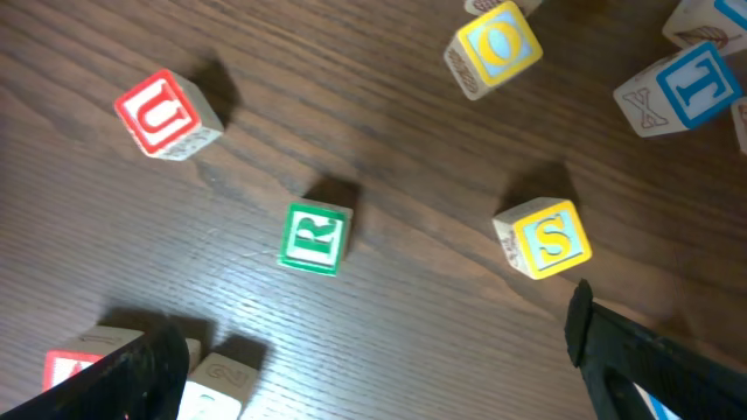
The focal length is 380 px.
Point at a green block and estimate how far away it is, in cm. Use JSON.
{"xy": [318, 221], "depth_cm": 17.4}
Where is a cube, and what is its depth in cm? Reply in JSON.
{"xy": [494, 48], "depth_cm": 16.8}
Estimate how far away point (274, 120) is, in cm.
20.0
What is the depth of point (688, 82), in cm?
16.9
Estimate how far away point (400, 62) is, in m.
0.20
